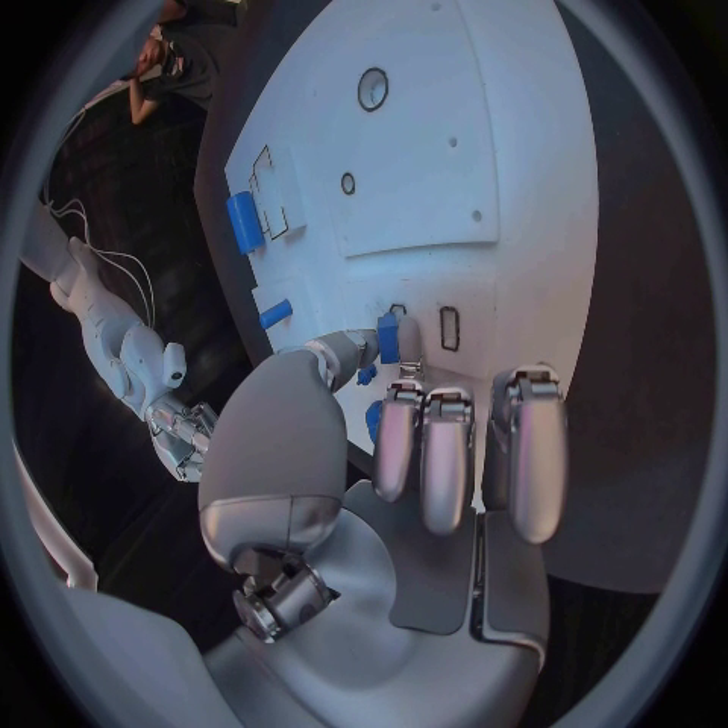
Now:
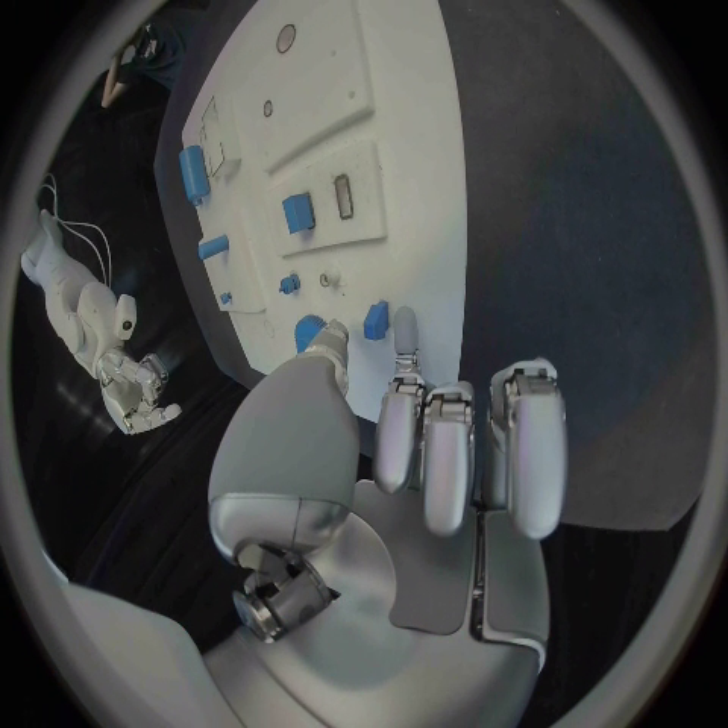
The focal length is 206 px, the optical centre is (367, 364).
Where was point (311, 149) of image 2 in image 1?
[408, 252]
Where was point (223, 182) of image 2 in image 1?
[283, 242]
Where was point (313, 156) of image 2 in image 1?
[409, 263]
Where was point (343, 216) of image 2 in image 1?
[445, 347]
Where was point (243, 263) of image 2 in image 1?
[309, 333]
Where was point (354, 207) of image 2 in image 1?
[459, 343]
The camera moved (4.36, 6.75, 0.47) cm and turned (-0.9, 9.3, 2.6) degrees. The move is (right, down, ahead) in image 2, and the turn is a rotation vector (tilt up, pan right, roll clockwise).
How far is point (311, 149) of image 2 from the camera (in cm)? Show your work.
In image 1: (408, 252)
Lens distortion: too large to triangulate
Estimated depth ≈ 11.5 cm
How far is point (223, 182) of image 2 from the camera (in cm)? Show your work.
In image 1: (283, 242)
Lens distortion: too large to triangulate
Estimated depth ≈ 16.9 cm
